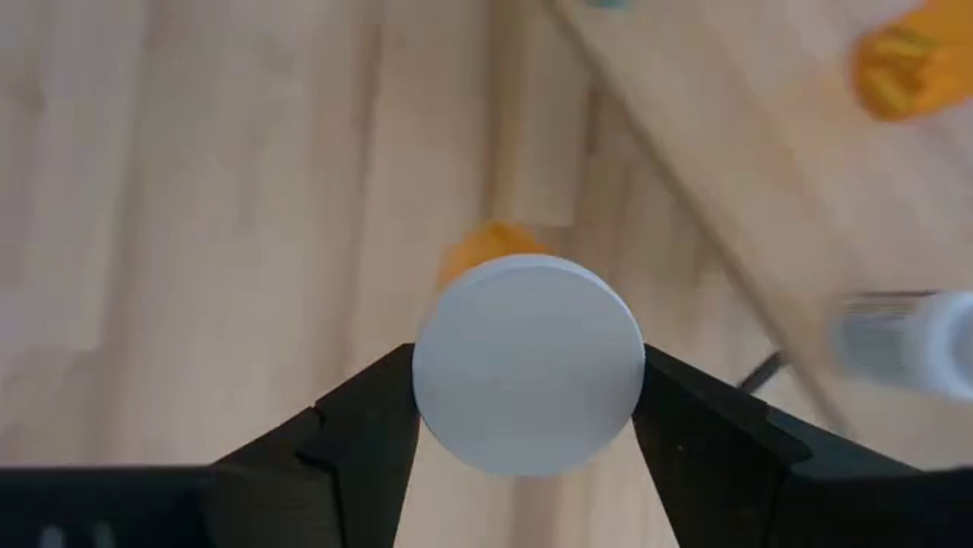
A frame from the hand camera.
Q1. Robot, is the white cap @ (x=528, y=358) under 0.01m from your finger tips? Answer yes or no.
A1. No.

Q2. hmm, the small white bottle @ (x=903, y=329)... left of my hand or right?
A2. Right.

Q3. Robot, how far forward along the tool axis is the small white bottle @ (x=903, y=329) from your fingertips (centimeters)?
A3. About 4.8cm.

